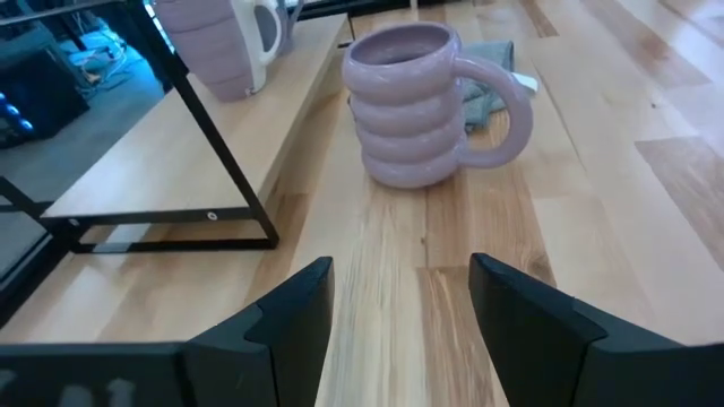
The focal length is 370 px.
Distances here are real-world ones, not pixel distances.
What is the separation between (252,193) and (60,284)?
0.200 m

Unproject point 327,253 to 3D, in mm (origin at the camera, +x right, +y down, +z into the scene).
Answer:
(-28, 35, 272)

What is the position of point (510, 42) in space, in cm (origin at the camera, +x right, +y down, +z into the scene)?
(16.8, -19.1, 42.1)

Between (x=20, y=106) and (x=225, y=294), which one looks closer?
(x=225, y=294)

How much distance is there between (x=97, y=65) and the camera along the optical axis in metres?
3.418

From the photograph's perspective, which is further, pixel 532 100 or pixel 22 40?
pixel 22 40

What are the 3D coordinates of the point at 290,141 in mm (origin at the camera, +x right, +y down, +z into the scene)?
(-66, -57, 321)

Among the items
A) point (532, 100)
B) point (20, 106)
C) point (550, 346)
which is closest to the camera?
point (550, 346)

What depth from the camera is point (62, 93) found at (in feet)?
9.100

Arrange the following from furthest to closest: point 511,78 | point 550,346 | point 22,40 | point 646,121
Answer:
point 22,40 → point 646,121 → point 511,78 → point 550,346

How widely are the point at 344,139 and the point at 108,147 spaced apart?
264.8 cm

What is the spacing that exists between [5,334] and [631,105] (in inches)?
21.61

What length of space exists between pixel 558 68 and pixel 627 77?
6.6cm

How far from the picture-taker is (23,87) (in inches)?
99.10

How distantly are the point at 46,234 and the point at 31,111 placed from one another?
3.138 m

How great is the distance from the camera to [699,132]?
0.934 feet

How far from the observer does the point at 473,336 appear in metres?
0.207

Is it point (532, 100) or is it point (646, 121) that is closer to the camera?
point (646, 121)

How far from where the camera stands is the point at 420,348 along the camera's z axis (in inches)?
8.18

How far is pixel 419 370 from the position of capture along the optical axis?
0.655 ft

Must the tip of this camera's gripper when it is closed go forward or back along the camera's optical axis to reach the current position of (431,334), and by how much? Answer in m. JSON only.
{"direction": "forward", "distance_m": 0.103}

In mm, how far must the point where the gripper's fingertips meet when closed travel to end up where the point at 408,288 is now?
133

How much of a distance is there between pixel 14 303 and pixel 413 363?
32.3cm

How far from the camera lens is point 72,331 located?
26.6cm

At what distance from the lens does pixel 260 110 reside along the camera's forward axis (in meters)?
0.361

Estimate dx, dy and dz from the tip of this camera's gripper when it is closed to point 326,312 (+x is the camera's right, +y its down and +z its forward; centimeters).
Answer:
(-2.0, 0.7, -1.8)

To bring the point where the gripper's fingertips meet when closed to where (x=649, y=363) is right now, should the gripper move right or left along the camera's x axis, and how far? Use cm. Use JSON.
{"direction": "right", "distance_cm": 2.6}
